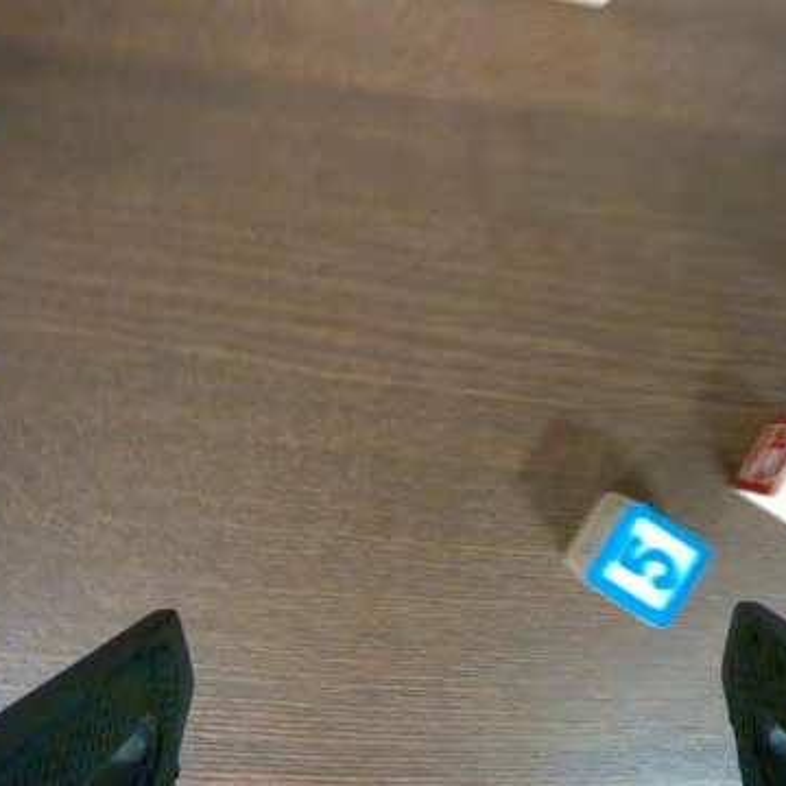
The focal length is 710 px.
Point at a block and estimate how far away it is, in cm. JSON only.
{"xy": [638, 557], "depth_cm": 22.0}
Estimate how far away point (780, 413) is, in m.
0.256
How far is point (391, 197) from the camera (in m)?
0.247
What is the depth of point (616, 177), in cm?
25.3
